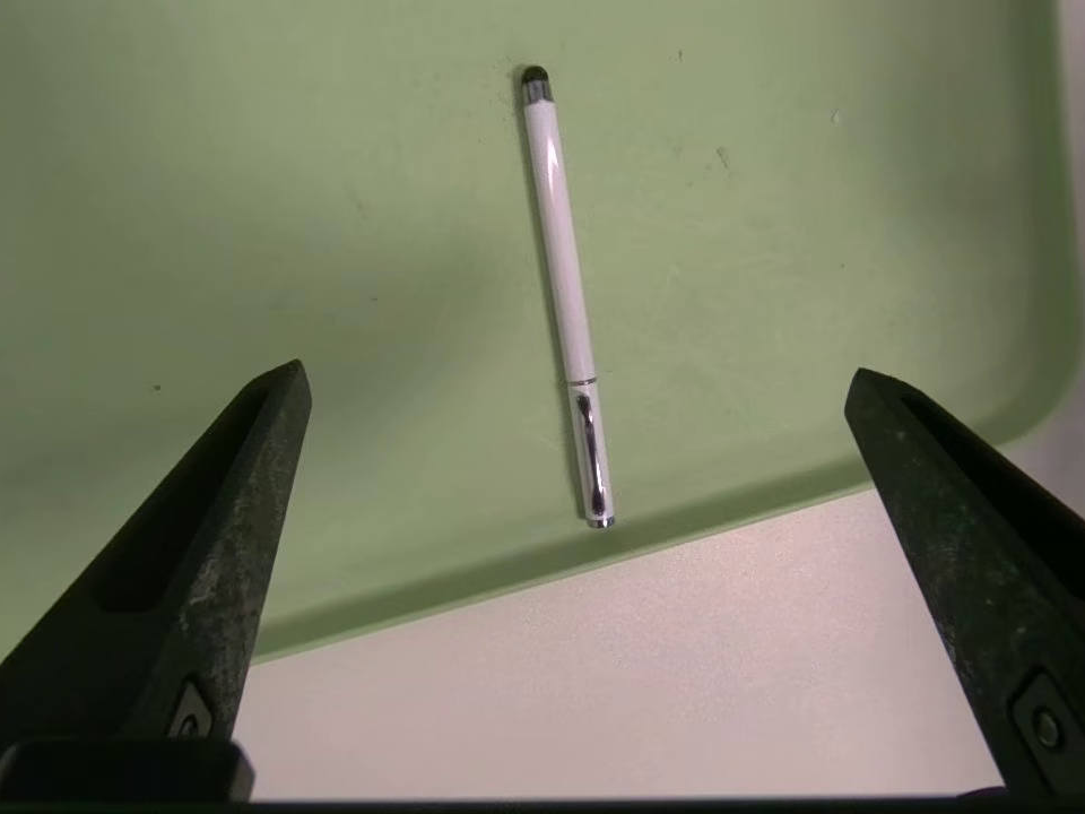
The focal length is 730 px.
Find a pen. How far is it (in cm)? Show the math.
Pixel: (564, 297)
Endpoints: (531, 66), (602, 528)
Apparent span = sqrt((602 - 531)^2 + (528 - 66)^2) = 467 px
Physical span ≈ 14.0 cm
Distance from the camera = focal length * physical span / apparent span = 730 * 14.0 / 467 = 21.9 cm
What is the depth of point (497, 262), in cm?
22.2
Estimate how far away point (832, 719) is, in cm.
26.8
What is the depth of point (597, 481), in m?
0.229
